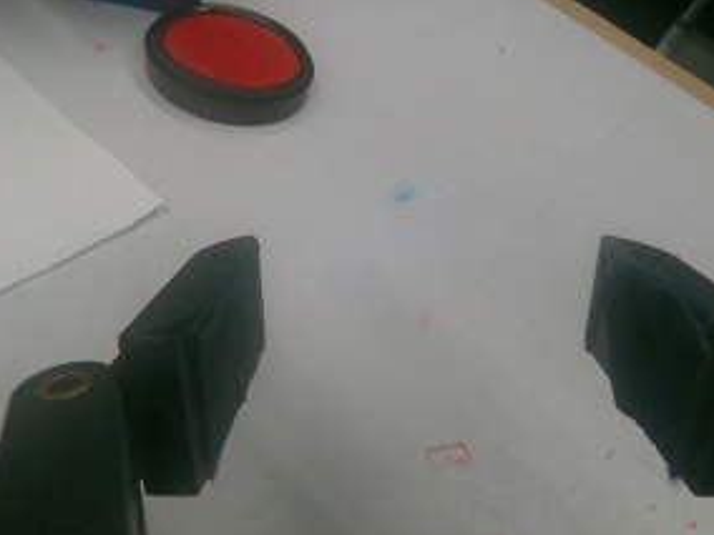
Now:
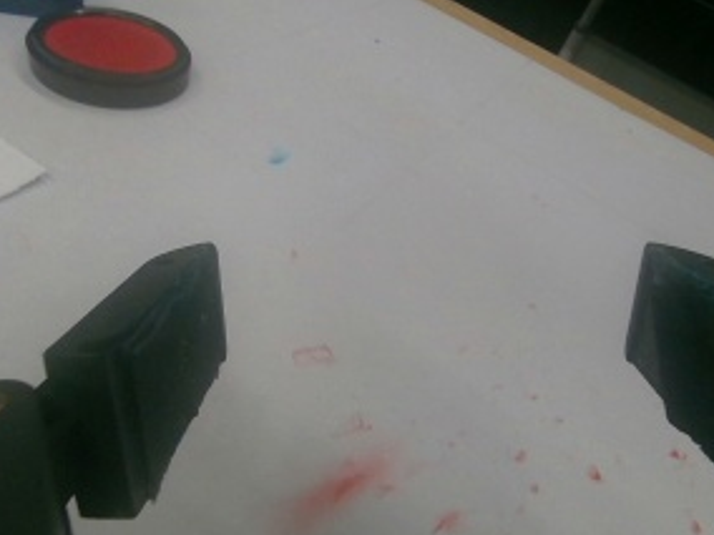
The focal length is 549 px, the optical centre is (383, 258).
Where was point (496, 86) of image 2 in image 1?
[631, 111]
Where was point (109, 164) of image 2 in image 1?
[227, 195]
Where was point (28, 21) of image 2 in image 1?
[148, 17]
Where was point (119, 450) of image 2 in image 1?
on the gripper
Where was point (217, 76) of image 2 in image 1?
[338, 88]
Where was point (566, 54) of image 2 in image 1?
[666, 51]
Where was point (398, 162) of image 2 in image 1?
[532, 204]
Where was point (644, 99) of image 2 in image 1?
out of view
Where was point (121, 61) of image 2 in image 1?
[244, 72]
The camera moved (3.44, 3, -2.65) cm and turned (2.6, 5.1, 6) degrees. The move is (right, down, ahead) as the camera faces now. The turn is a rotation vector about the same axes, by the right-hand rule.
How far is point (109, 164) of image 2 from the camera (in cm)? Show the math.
In image 1: (227, 195)
Lens distortion: small
Corrected for the turn = (227, 195) rotated by (-2.6, -5.1, -6) degrees = (169, 238)
Parallax in y = 238 - 164 = 74 px
Pixels from centre = 238 - 258 = -20 px
Depth = (focal length · move down - pixels from centre · move ahead) / parallax = (549 · 3 - (-20) · (-2.65)) / 74 = (1647 - 53) / 74 = 1594 / 74 = 21.5 cm
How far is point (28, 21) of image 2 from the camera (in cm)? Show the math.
In image 1: (148, 17)
Lens distortion: small
Corrected for the turn = (148, 17) rotated by (-2.6, -5.1, -6) degrees = (69, 65)
Parallax in y = 65 - 21 = 44 px
Pixels from centre = 65 - 258 = -193 px
Depth = (focal length · move down - pixels from centre · move ahead) / parallax = (549 · 3 - (-193) · (-2.65)) / 44 = (1647 - 511.45) / 44 = 1135.55 / 44 = 25.8 cm
